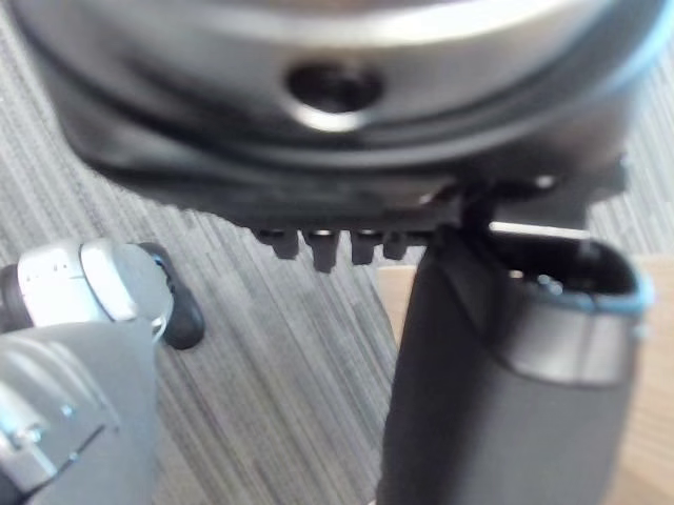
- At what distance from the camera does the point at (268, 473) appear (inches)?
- around 22.1 in
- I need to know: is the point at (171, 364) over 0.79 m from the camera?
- no
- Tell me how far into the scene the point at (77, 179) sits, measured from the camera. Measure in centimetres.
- around 46.4 cm
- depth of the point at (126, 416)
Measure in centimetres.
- around 20.7 cm
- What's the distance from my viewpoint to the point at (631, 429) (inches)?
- around 9.1 in
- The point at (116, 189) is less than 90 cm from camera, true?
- yes
